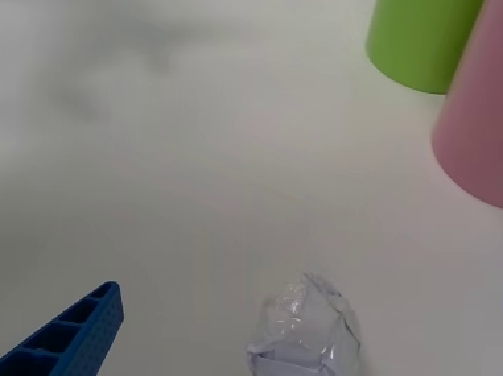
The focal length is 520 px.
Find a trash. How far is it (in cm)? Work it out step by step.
Pixel: (308, 343)
Endpoints: (250, 367), (358, 327)
Size in the image = √((358 - 250)² + (367 - 327)²) = 115 px
True size ≈ 7.0 cm
Depth = focal length · true size / size in the image = 520 · 7.0 / 115 = 31.7 cm
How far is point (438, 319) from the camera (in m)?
0.39
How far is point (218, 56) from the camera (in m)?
0.59
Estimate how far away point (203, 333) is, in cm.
35.8
